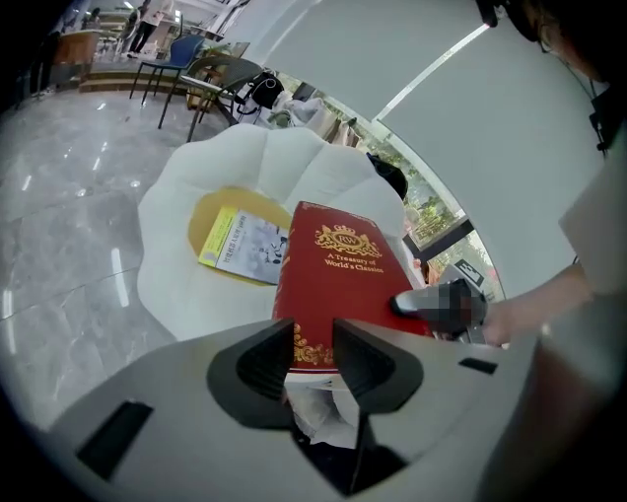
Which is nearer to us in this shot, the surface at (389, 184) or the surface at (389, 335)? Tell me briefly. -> It looks like the surface at (389, 335) is nearer.
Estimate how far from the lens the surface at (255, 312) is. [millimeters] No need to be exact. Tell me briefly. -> Close to 322 millimeters.
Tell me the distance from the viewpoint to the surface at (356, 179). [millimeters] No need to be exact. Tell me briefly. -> 495 millimeters from the camera.
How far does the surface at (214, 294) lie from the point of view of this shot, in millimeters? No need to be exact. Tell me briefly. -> 307 millimeters from the camera.
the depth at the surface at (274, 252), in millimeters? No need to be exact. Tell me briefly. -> Depth: 437 millimeters.
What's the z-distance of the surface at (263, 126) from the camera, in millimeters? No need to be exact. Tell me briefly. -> I'd say 945 millimeters.
